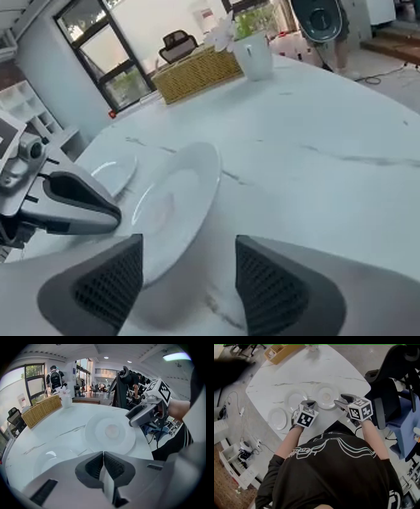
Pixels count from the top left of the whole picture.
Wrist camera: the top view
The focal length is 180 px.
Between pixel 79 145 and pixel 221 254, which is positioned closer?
pixel 221 254

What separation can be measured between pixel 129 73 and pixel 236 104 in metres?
3.27

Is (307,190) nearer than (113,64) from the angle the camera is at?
Yes

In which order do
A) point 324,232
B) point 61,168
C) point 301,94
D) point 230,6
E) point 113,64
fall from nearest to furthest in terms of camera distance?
point 324,232 < point 61,168 < point 301,94 < point 230,6 < point 113,64

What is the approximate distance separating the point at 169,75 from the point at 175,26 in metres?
2.73

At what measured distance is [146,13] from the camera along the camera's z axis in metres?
2.18

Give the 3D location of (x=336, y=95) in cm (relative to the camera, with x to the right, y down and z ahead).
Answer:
(17.2, -9.2, 21.1)

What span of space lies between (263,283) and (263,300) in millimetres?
12

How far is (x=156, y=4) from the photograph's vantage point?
209.7 cm

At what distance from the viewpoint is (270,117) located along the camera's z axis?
0.24m

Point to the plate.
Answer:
(175,197)

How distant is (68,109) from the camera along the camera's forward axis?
2763mm

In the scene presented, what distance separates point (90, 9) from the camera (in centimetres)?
198.5

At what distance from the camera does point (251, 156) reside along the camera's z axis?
0.659 feet

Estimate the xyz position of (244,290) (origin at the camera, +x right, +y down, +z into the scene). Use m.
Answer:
(0.023, 0.080, 0.110)

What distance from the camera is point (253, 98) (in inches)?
11.96

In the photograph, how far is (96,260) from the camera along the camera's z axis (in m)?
0.07

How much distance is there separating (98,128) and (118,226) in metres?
3.64
